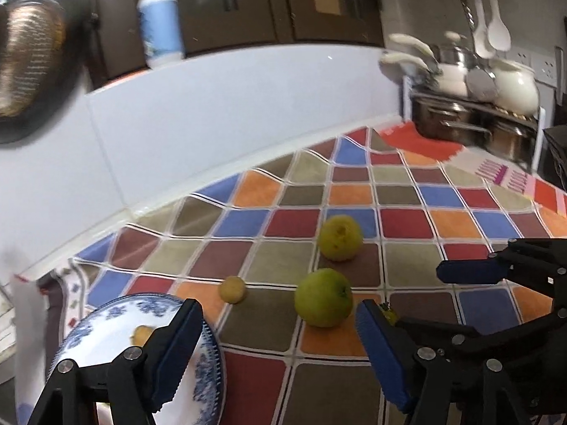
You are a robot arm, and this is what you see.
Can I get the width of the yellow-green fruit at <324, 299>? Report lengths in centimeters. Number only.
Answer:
4.8
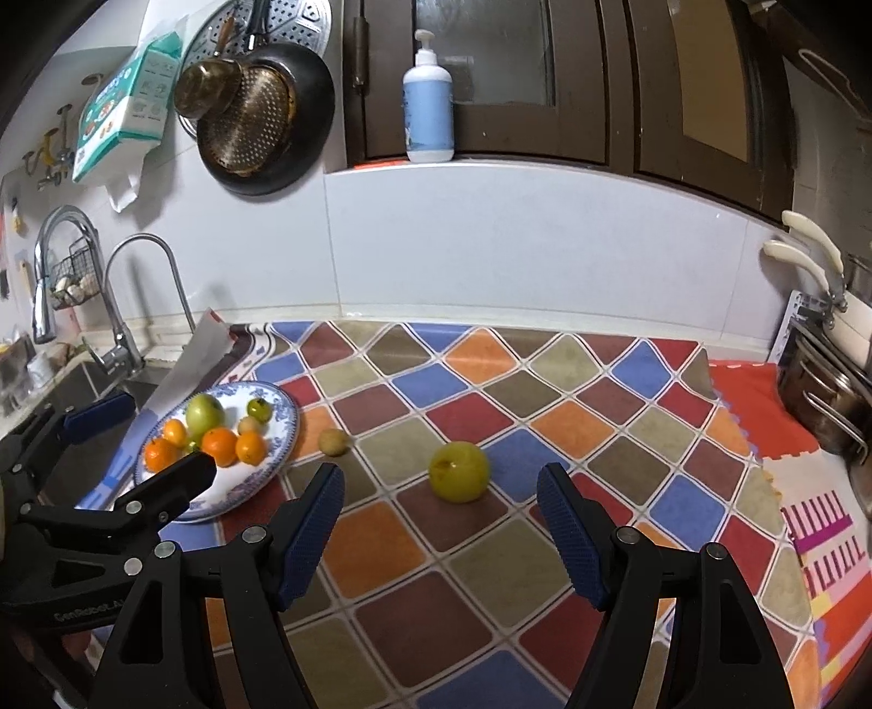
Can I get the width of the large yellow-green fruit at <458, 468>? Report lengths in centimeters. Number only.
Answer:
4.6
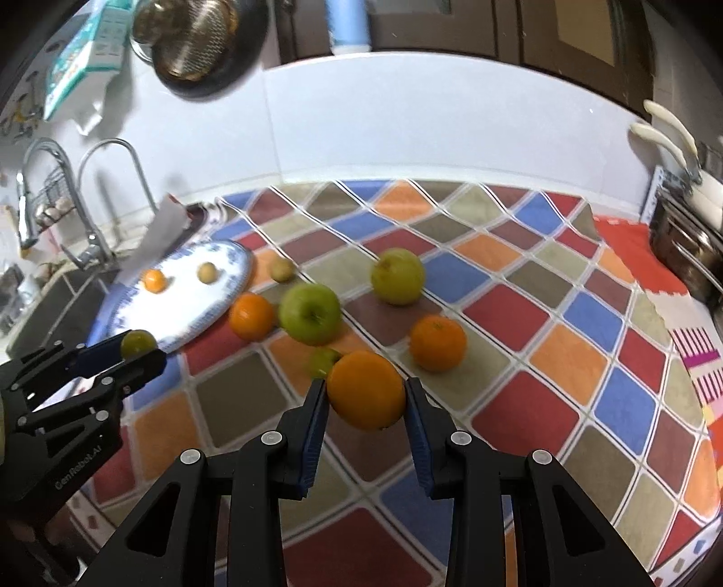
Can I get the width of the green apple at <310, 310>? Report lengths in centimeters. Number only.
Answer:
4.8
